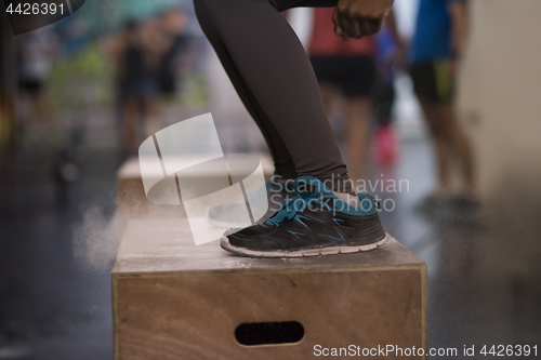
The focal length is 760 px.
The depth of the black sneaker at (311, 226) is 1.3 metres.
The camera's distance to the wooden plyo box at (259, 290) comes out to 1.2 metres.
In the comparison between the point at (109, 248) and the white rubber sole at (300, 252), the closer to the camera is the white rubber sole at (300, 252).
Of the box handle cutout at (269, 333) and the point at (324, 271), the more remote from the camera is the box handle cutout at (269, 333).
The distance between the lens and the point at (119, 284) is 1.2 metres.
